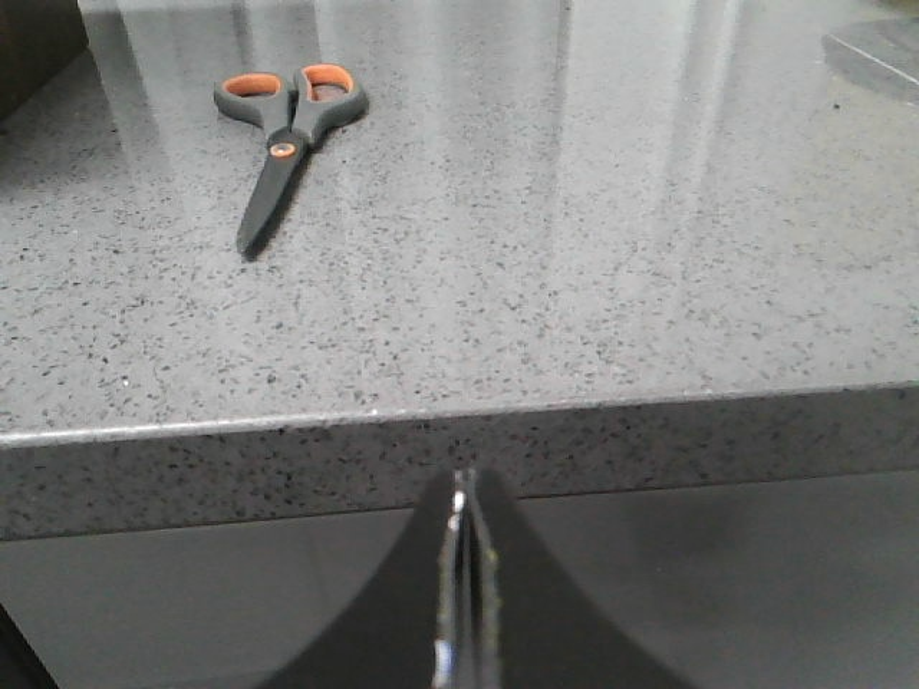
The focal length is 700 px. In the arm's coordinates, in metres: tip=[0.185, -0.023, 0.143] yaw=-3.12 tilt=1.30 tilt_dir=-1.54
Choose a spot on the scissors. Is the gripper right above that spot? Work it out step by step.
Scissors: at (289, 104)
Spot straight below the gripper: (476, 656)
Error right in the image ≈ -0.087 m
Error up in the image ≈ 0.291 m
Image right, in the arm's axes = (cos(yaw), sin(yaw)) = (cos(-3.12), sin(-3.12)) = (-1.000, -0.022)
Image up, in the arm's axes = (-sin(yaw), cos(yaw)) = (0.022, -1.000)
Move = error right · image right + error up · image up = -0.087 · (-1.000, -0.022) + 0.291 · (0.022, -1.000) = (0.093, -0.289) m
Target = tip + move = (0.185, -0.023) + (0.093, -0.289) = (0.278, -0.312) m
Length of the move = √(0.093² + (-0.289)²) = 0.304 m
Lined up (within 0.02 m)? 0.304 ≥ 0.02, so no
